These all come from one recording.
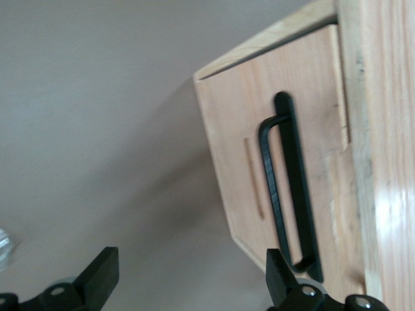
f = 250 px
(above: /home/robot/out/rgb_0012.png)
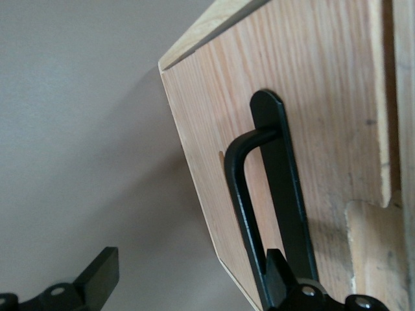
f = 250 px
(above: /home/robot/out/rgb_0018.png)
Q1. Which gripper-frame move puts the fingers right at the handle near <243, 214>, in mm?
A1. right 31; up 25; back 19

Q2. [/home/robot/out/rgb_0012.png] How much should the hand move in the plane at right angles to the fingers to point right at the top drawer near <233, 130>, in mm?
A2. right 47; up 60

